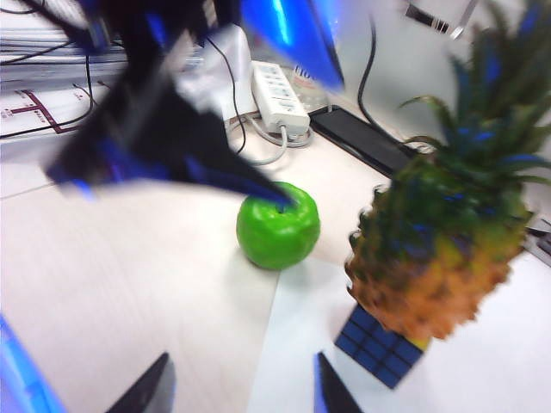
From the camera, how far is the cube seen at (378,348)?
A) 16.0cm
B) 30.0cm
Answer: B) 30.0cm
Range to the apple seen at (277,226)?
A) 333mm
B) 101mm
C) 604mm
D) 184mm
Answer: A) 333mm
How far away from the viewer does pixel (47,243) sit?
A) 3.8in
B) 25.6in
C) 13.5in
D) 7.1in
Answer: C) 13.5in
